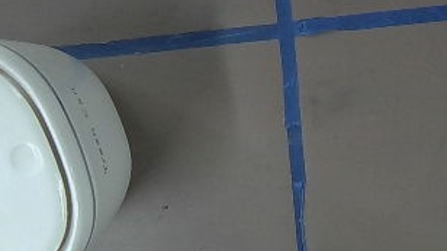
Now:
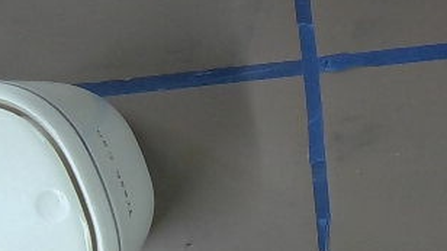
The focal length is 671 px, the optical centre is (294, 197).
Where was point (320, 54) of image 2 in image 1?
[295, 18]
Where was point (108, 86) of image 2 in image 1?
[85, 49]
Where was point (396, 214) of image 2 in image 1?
[371, 177]
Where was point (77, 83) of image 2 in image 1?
[55, 45]
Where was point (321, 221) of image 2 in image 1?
[297, 184]
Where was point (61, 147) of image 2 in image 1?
[36, 101]
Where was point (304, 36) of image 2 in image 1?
[279, 0]
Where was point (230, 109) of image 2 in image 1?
[206, 73]
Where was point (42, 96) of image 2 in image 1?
[18, 52]
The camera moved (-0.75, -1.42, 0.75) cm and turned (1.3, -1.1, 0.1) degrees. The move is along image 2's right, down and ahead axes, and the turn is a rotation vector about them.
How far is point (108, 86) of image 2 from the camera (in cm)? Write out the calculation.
In image 1: (85, 49)
Lens distortion: small
With the camera's turn undone = (85, 49) rotated by (-1.3, 1.1, -0.1) degrees = (100, 66)
Disparity in y = 66 - 86 = -20 px
Pixels from centre = 66 - 197 = -131 px
Depth = (focal length · move down - pixels from centre · move ahead) / disparity = (671 · (-1.42) - (-131) · 0.75) / (-20) = (-952.82 - (-98.25)) / (-20) = -854.57 / (-20) = 42.7 cm
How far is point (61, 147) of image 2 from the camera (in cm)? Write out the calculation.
In image 1: (36, 101)
Lens distortion: small
With the camera's turn undone = (36, 101) rotated by (-1.3, 1.1, -0.1) degrees = (51, 118)
Disparity in y = 118 - 147 = -29 px
Pixels from centre = 118 - 197 = -79 px
Depth = (focal length · move down - pixels from centre · move ahead) / disparity = (671 · (-1.42) - (-79) · 0.75) / (-29) = (-952.82 - (-59.25)) / (-29) = -893.57 / (-29) = 30.8 cm
